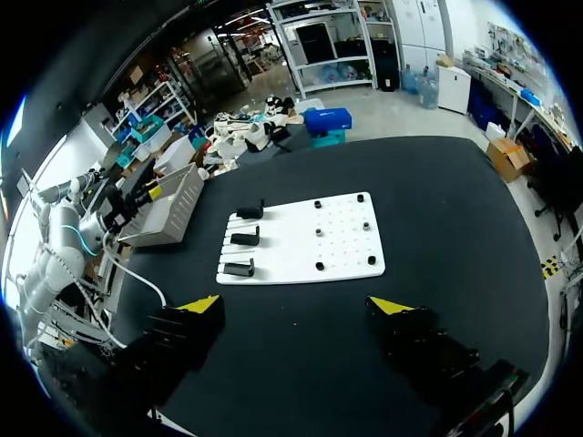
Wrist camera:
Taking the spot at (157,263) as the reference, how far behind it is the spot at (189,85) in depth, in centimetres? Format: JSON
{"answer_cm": 174.5}
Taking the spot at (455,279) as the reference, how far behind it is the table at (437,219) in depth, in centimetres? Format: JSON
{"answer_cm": 5.8}
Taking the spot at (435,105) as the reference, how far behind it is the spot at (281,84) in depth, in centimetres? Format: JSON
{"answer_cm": 179.8}
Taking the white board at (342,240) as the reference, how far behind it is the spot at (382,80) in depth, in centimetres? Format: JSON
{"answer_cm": 172.9}
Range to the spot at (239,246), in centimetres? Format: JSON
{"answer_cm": 36.7}
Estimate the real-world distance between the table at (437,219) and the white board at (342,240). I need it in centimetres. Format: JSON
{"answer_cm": 18.5}
